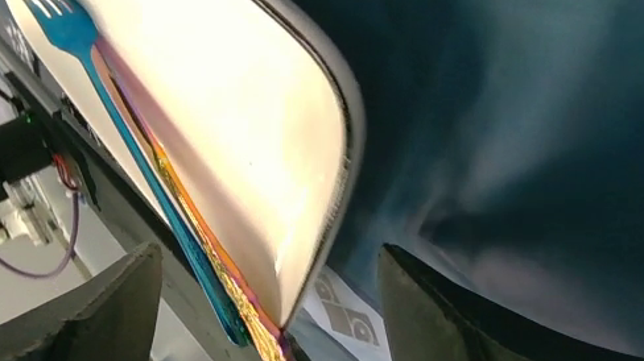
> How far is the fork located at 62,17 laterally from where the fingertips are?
Left by 10.0 centimeters
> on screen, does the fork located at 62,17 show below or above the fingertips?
Above
